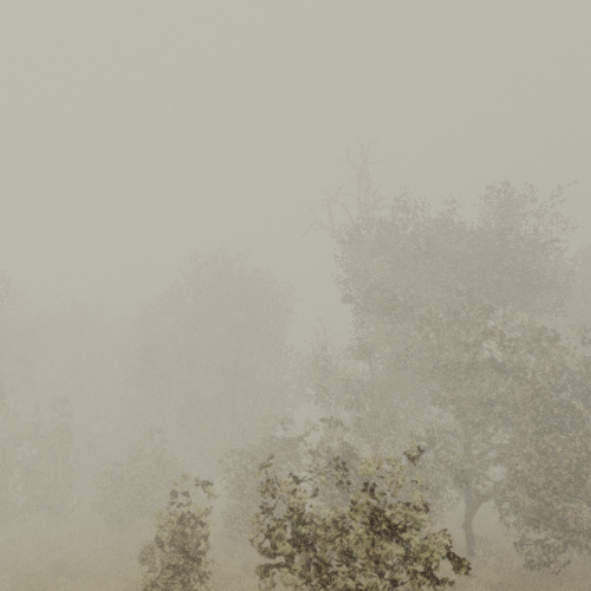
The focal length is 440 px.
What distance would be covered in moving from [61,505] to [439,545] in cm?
2260

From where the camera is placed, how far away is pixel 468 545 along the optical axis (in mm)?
16921

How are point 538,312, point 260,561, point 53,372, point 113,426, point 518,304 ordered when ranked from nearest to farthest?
1. point 260,561
2. point 538,312
3. point 518,304
4. point 113,426
5. point 53,372

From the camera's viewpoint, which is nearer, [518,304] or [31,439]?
[518,304]

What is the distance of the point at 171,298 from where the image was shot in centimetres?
3059

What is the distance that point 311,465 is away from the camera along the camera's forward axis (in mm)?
14594

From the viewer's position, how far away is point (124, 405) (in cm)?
3231

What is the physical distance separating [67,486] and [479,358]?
2156cm

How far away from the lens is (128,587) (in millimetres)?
12666

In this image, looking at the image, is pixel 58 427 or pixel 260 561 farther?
pixel 58 427

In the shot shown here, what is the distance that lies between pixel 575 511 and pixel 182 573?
10.6 metres

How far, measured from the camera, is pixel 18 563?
14314mm

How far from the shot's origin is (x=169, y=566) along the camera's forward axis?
7.92 metres

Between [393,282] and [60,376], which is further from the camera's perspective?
[60,376]

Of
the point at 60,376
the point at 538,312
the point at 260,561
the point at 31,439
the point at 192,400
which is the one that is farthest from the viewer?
the point at 60,376

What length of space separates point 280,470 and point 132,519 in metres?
7.97

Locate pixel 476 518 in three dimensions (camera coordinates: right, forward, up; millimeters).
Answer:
(10228, 25523, -12581)

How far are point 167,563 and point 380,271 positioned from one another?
12252 mm

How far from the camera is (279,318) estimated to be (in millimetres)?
30706

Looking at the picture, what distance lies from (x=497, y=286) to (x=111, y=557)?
56.0ft

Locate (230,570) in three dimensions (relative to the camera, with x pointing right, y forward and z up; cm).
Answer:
(-194, 1352, -825)
